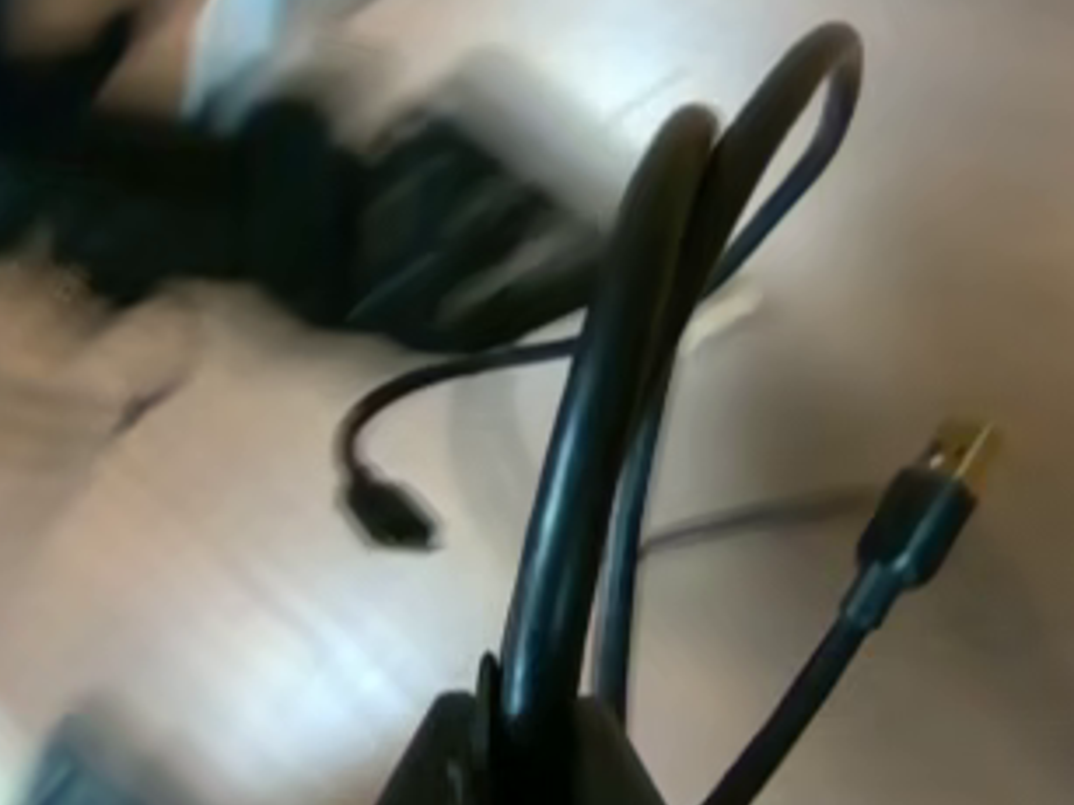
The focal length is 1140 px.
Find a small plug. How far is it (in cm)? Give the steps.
Pixel: (379, 505)
Opposite edges: (350, 478), (419, 547)
Size in the image = sqrt((419 - 350)^2 + (547 - 478)^2) = 98 px
Real size: about 4.8 cm
Distance = focal length * real size / size in the image = 1140 * 4.8 / 98 = 55.8 cm
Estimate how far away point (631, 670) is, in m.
0.466
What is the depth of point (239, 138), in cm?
25.7
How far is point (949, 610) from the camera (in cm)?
40.5
